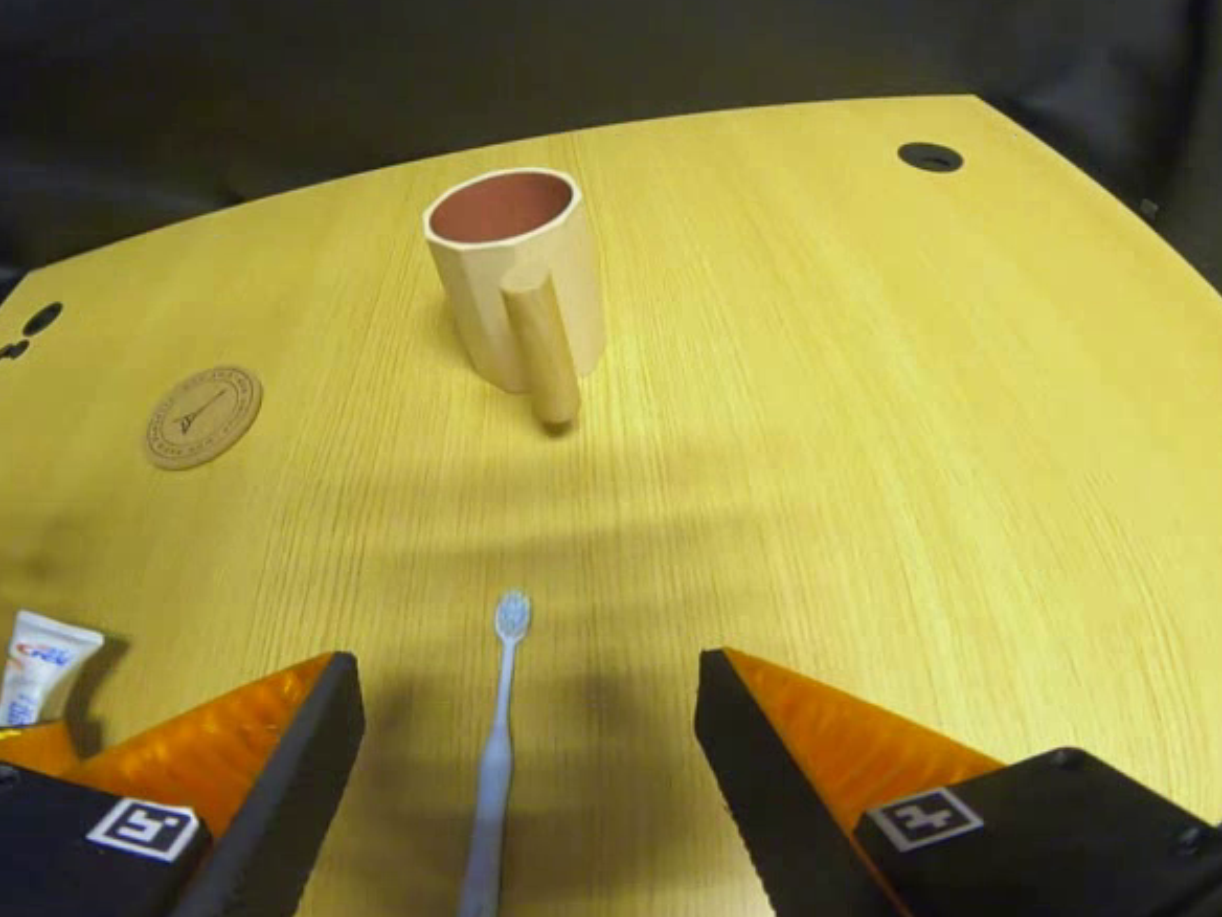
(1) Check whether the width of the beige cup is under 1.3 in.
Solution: no
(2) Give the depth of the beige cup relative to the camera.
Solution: 14.1 in
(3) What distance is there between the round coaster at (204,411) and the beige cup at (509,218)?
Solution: 9.7 in
